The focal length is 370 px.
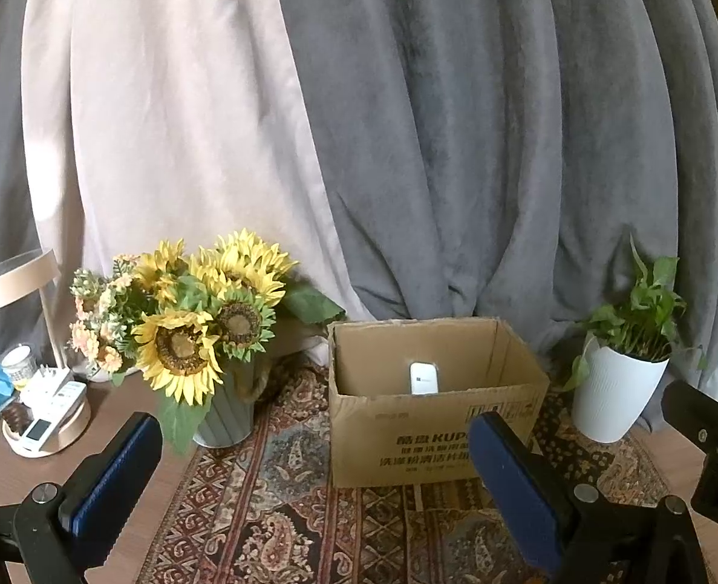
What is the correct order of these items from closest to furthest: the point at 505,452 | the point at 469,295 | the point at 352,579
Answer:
the point at 505,452
the point at 352,579
the point at 469,295

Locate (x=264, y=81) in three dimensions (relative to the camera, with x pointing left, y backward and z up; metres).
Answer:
(0.117, -0.427, 0.282)

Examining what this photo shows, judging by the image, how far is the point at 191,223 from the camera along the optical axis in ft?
1.573

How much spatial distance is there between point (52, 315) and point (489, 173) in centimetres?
74.3

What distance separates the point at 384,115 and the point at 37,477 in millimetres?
687

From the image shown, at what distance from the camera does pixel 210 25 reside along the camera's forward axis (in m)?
0.353

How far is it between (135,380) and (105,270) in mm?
221

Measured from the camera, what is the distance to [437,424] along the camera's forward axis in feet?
1.166

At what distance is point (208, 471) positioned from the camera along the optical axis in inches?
15.98

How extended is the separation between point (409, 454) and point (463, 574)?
0.149 metres

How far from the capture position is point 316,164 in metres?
0.524

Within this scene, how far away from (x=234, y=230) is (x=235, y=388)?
0.712 ft

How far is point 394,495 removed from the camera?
1.274ft

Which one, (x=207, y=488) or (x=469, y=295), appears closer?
(x=207, y=488)

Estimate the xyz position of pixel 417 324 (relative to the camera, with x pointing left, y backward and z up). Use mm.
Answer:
(-76, -473, -41)

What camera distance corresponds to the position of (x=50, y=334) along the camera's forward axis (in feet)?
1.576

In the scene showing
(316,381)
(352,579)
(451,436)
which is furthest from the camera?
(316,381)

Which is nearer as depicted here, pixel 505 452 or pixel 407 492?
pixel 505 452

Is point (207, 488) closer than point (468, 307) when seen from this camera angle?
Yes

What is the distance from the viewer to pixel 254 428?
0.489 m

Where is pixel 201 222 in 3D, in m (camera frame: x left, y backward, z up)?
(0.220, -0.486, 0.101)

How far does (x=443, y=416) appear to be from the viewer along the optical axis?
1.150 feet

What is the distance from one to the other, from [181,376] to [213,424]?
129 millimetres
